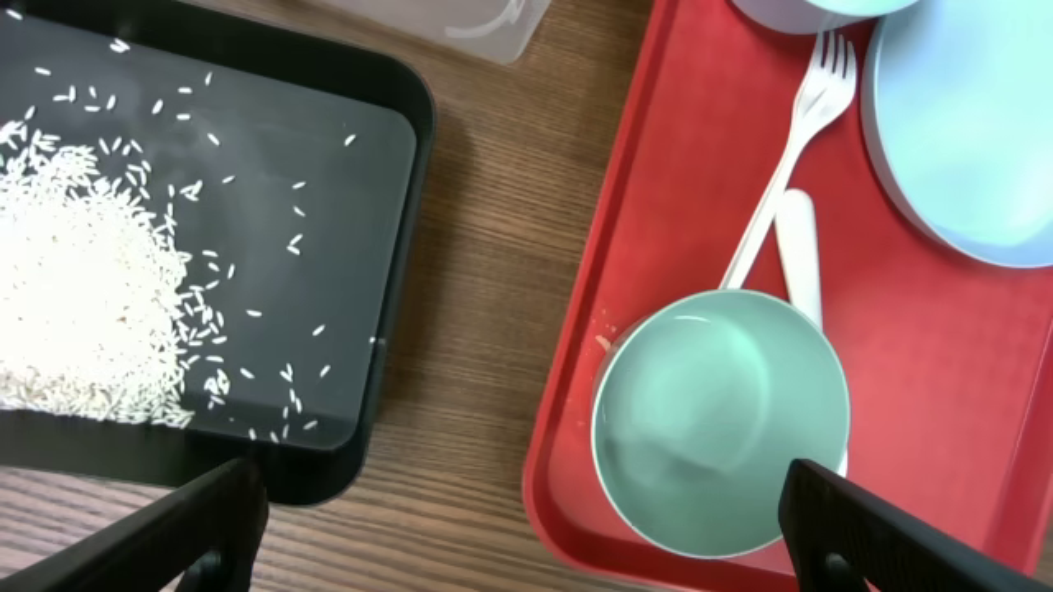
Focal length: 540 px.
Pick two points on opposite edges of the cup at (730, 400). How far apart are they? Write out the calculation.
Real size ≈ 12.0 cm
Opposite edges: (627, 524), (802, 314)
Size in the image = √((802 - 627)² + (524 - 314)²) = 273 px
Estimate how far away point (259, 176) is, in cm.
24.3
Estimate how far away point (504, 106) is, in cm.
26.1
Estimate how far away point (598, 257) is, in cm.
26.2
